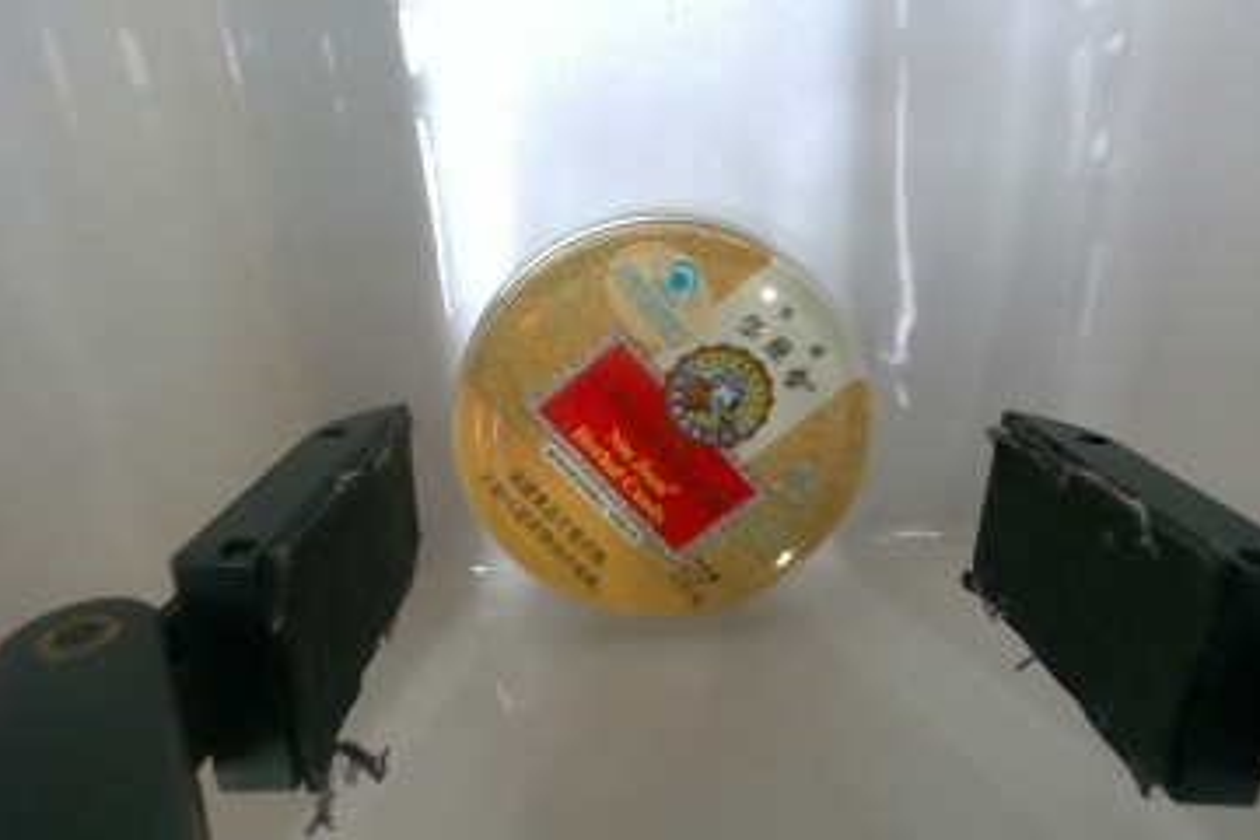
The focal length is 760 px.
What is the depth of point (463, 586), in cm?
16.9
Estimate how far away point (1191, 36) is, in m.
0.131
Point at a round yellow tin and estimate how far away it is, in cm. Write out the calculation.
Location: (663, 411)
Opposite edges: (456, 414), (869, 414)
Apparent size = 869 - 456 = 413 px
Physical size ≈ 6.7 cm
Depth = focal length × physical size / apparent size = 760 × 6.7 / 413 = 12.3 cm
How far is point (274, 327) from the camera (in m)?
0.147
